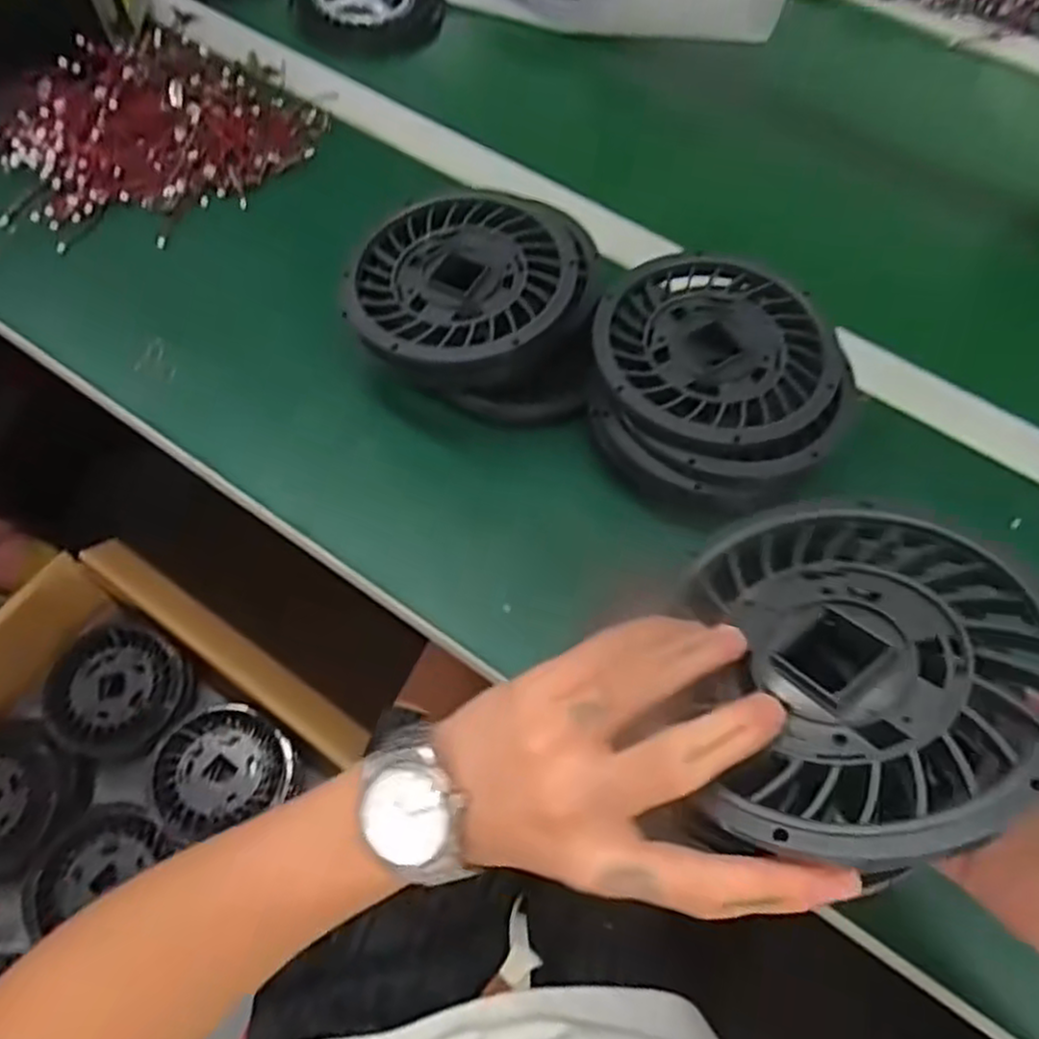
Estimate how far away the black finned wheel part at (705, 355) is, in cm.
41.3
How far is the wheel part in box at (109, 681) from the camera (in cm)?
75.9
